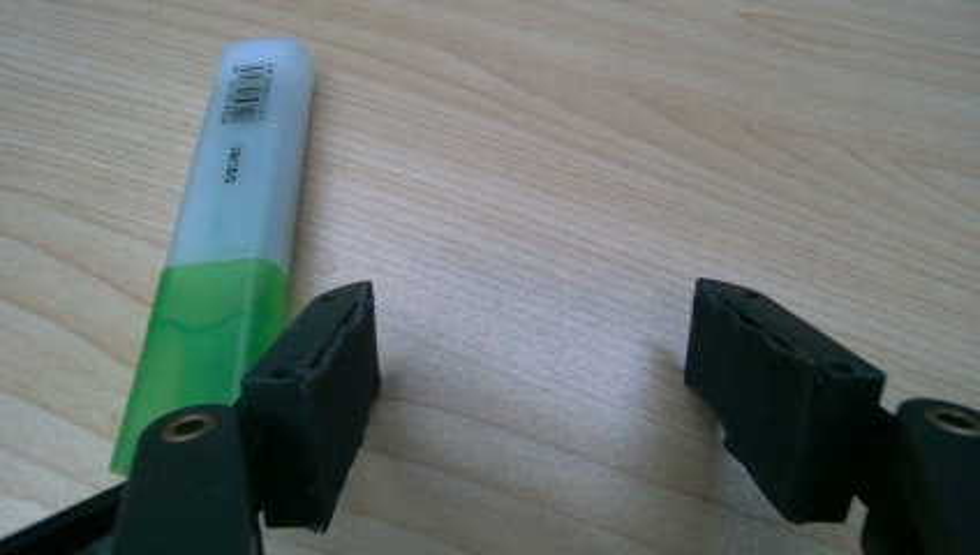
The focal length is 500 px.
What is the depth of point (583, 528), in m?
0.093
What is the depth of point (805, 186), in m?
0.135
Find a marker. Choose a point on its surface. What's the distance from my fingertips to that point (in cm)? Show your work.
Where the fingertips would meet: at (529, 306), depth: about 11.2 cm
Marker: at (218, 306), depth: about 9.9 cm
Ahead = object depth - fingertip depth = 9.9 - 11.2 = -1.3 cm
Right of the fingertips: about -6.2 cm
Down from the fingertips: about -0.1 cm
Distance = sqrt(ahead^2 + right^2 + down^2) = sqrt((-1.3)^2 + (-6.2)^2 + (-0.1)^2) = 6.3 cm
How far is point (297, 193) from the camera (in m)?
0.125
